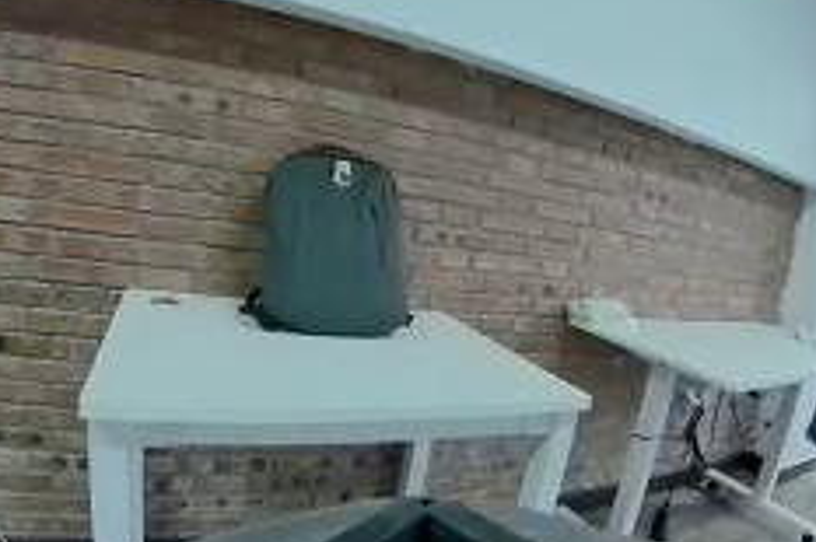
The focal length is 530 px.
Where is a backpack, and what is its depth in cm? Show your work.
Location: (337, 277)
Endpoints: (267, 241), (404, 241)
Apparent span = 404 - 267 = 137 px
True span ≈ 28.5 cm
Distance = focal length * true span / apparent span = 530 * 28.5 / 137 = 110.3 cm
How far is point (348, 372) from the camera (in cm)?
85.0
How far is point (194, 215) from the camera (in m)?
1.15
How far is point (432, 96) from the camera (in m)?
1.35
